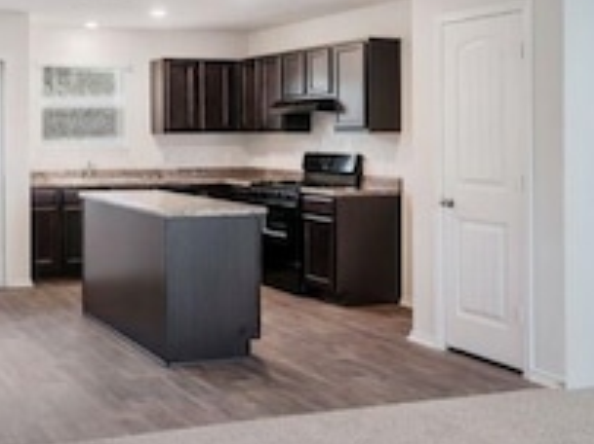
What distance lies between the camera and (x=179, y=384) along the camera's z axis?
474cm

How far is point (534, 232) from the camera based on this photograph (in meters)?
5.29

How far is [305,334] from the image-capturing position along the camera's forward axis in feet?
20.1

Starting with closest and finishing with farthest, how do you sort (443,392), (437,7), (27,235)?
(443,392), (437,7), (27,235)

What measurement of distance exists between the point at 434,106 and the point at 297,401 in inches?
88.2

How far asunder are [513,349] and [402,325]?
4.12ft

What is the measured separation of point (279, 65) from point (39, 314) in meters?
3.40

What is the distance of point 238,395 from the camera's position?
181 inches

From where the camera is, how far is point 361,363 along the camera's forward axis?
5.43 meters

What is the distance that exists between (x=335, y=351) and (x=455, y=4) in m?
2.24

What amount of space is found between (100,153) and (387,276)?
3066 millimetres

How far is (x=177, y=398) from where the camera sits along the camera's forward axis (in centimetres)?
446

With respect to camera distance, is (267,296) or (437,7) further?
(267,296)

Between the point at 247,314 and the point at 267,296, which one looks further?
the point at 267,296

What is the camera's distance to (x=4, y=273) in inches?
289

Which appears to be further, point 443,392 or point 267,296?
point 267,296

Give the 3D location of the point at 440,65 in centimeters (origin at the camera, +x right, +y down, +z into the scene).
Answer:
(82, -97, 582)

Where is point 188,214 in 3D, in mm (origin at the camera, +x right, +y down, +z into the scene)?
(-644, -43, 5139)

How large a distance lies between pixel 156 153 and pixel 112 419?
5.16 meters

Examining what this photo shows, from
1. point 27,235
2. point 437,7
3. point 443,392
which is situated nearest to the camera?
point 443,392

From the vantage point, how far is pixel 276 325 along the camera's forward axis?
6352 millimetres

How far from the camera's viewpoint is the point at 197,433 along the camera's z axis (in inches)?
154

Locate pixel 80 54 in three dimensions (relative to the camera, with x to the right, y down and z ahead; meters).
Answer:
(-2.12, -1.66, 8.37)
